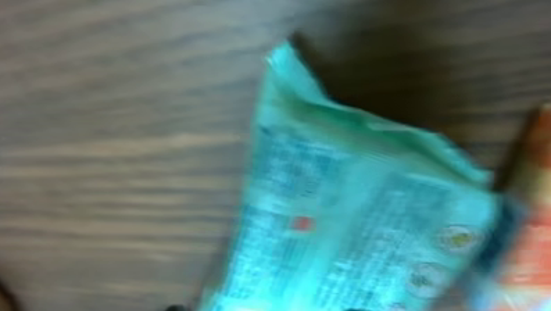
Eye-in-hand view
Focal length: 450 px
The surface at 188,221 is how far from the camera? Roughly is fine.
18 cm

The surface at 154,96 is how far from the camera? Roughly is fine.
16 cm

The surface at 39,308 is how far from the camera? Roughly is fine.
21 cm

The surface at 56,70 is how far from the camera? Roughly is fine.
16 cm

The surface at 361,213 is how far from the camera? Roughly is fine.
13 cm

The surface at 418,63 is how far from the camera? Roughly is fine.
14 cm

